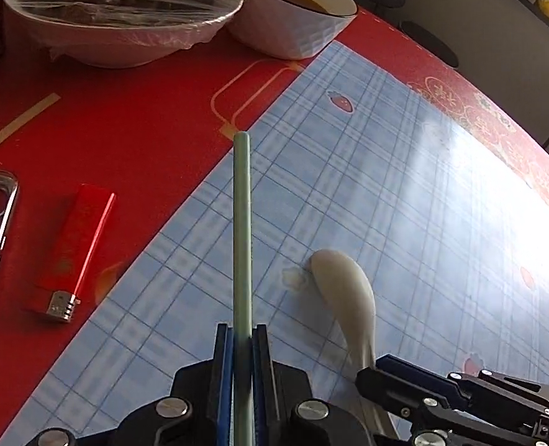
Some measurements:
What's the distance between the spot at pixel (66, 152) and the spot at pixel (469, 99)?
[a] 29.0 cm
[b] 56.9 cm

b

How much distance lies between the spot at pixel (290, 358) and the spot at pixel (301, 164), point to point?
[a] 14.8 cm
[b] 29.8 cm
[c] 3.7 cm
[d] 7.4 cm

a

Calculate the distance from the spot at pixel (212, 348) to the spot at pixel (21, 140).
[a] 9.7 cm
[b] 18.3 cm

b

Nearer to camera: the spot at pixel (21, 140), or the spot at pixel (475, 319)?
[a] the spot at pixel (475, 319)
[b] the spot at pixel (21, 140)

b

